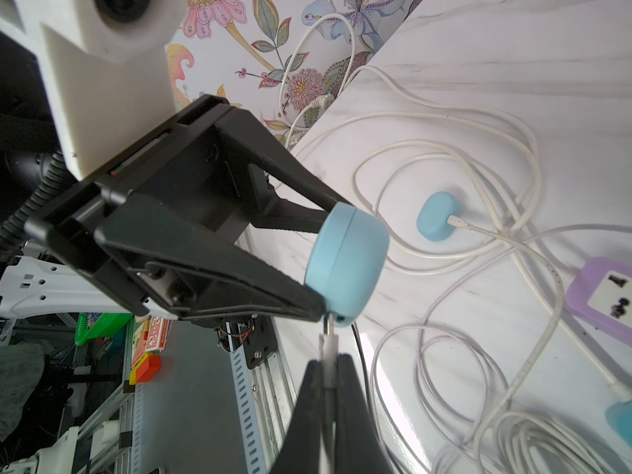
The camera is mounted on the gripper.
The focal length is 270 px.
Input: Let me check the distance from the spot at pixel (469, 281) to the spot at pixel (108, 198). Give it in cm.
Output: Roughly 33.3 centimetres in a straight line.
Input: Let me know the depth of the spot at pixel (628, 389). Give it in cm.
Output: Its depth is about 20.9 centimetres.
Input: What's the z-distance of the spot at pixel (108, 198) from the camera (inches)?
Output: I'd estimate 3.9 inches.
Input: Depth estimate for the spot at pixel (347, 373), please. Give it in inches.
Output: Roughly 3.3 inches.
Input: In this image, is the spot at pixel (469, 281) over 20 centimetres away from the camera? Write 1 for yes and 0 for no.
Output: 1
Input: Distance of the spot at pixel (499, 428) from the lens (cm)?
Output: 25.3 centimetres, roughly.
